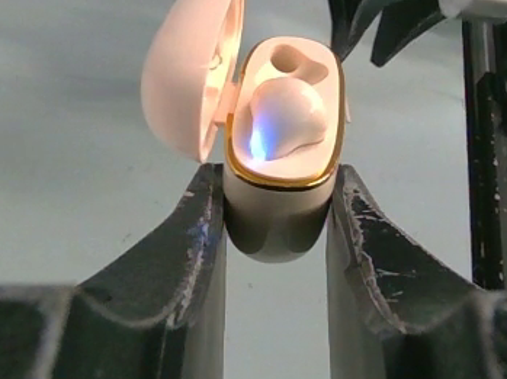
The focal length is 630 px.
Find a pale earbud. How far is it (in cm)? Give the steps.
Position in the image: (285, 102)
Edges: (288, 77), (288, 154)
Apparent span = 154 − 77 = 77 px
Actual span ≈ 1.4 cm
Distance = focal length × actual span / apparent span = 630 × 1.4 / 77 = 11.5 cm
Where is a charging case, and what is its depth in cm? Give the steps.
Position in the image: (195, 87)
Edges: (176, 1), (328, 209)
Apparent span = √((328 − 176)² + (209 − 1)²) = 258 px
Actual span ≈ 5.1 cm
Distance = focal length × actual span / apparent span = 630 × 5.1 / 258 = 12.5 cm
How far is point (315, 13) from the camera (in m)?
0.560
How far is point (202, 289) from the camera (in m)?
0.082
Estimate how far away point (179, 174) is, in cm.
43.3
